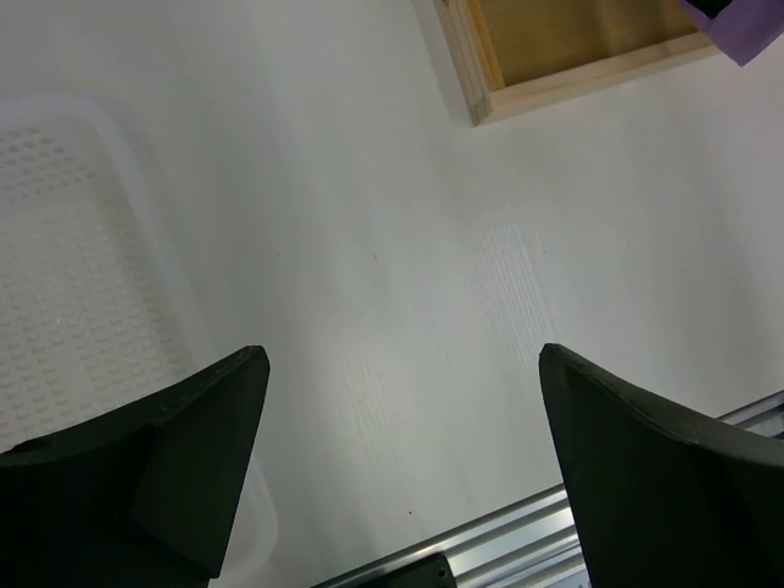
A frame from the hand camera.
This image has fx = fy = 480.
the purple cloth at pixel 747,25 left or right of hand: right
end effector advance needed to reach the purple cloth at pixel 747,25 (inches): 12
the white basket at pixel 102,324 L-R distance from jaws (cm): left by 25
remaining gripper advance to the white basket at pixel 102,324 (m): 0.15
